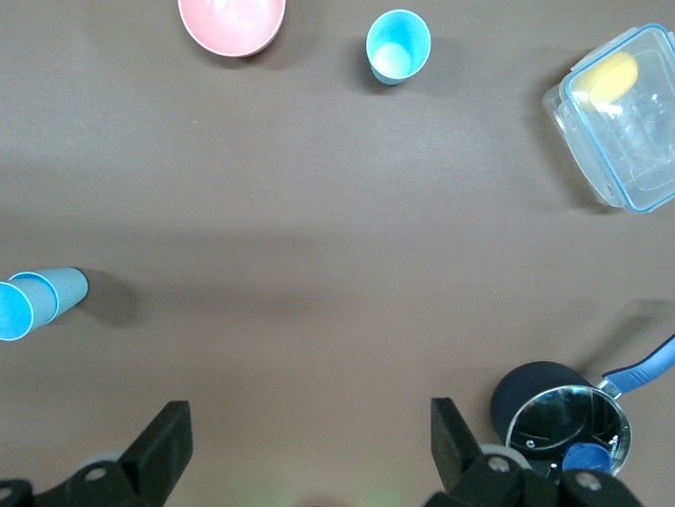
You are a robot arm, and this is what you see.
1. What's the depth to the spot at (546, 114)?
around 56.5 cm
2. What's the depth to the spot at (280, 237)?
around 60.4 cm
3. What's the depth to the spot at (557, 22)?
around 54.4 cm
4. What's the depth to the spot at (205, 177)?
around 59.1 cm
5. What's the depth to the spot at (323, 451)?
around 66.3 cm
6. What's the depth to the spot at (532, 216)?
around 58.9 cm
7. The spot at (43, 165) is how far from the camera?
around 59.3 cm
